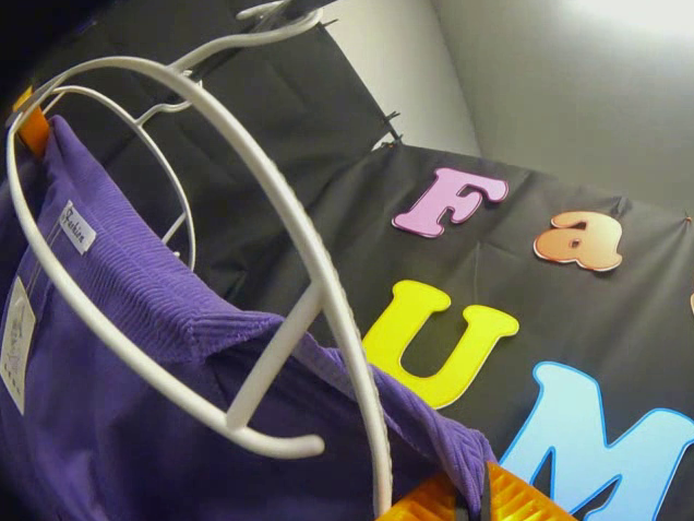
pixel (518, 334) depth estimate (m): 0.626
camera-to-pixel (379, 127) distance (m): 1.522
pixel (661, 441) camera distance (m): 0.319
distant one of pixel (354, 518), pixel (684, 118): pixel (684, 118)
